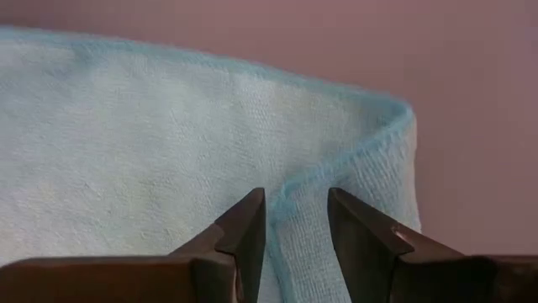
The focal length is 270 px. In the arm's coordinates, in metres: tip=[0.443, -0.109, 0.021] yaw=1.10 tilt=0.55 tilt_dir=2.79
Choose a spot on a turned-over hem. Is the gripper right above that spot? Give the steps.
Turned-over hem: at (290, 198)
Spot straight below the gripper: (296, 202)
Error right in the image ≈ -0.002 m
Error up in the image ≈ 0.002 m
Image right, in the arm's axes = (cos(yaw), sin(yaw)) = (cos(1.10), sin(1.10)) = (0.454, 0.891)
Image up, in the arm's axes = (-sin(yaw), cos(yaw)) = (-0.891, 0.454)
Move = error right × image right + error up × image up = -0.002 × (0.454, 0.891) + 0.002 × (-0.891, 0.454) = (-0.003, -0.001) m
New position = tip + move = (0.443, -0.109) + (-0.003, -0.001) = (0.440, -0.110) m
Length of the move = √((-0.003)² + (-0.001)²) = 0.003 m
Lined up (within 0.02 m)? 0.003 < 0.02, so yes
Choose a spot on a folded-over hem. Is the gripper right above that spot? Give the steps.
Folded-over hem: at (336, 164)
Spot straight below the gripper: (296, 202)
Error right in the image ≈ 0.018 m
Error up in the image ≈ 0.016 m
Image right, in the arm's axes = (cos(yaw), sin(yaw)) = (cos(1.10), sin(1.10)) = (0.454, 0.891)
Image up, in the arm's axes = (-sin(yaw), cos(yaw)) = (-0.891, 0.454)
Move = error right × image right + error up × image up = 0.018 × (0.454, 0.891) + 0.016 × (-0.891, 0.454) = (-0.006, 0.023) m
New position = tip + move = (0.443, -0.109) + (-0.006, 0.023) = (0.437, -0.086) m
Length of the move = √((-0.006)² + 0.023²) = 0.024 m
Lined up (within 0.02 m)? 0.024 ≥ 0.02, so no
